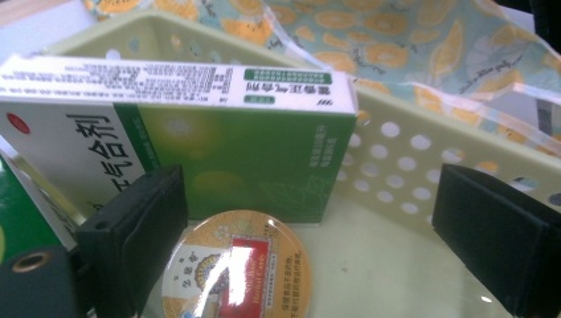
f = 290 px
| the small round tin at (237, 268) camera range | 13.7 cm |
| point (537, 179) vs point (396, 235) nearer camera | point (537, 179) |
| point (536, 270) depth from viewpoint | 6.1 cm |
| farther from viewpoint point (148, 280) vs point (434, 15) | point (434, 15) |
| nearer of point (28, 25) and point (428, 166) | point (428, 166) |
